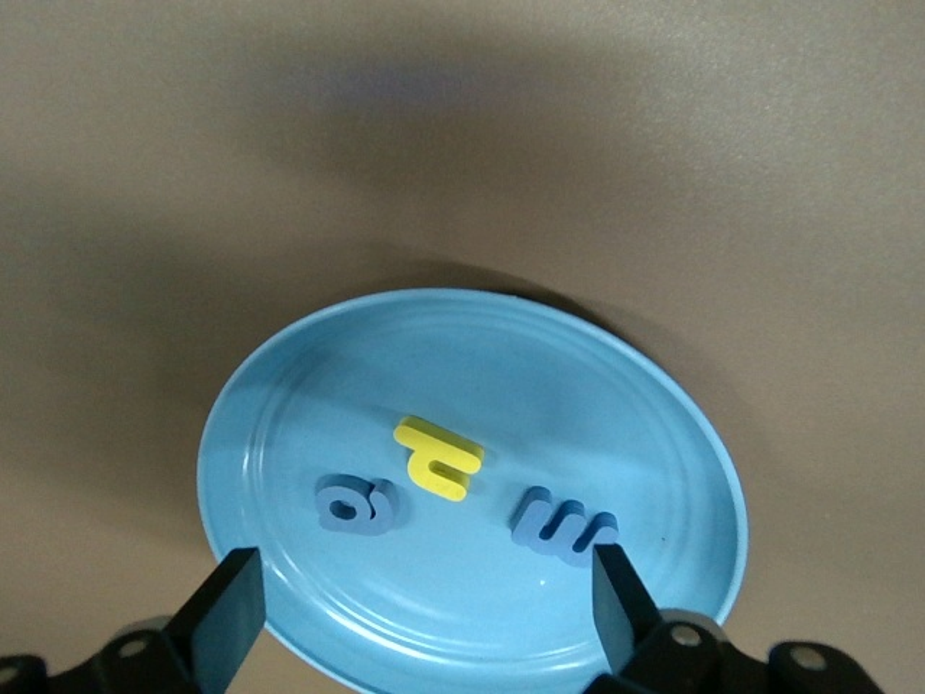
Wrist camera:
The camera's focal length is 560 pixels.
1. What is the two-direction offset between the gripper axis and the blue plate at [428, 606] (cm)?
You'd move 0.5 centimetres to the left and 6.1 centimetres down.
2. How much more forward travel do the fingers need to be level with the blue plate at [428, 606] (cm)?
Estimated 7.2 centimetres.
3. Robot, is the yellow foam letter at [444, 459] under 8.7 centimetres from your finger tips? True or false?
True
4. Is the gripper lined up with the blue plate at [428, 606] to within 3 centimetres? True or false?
False
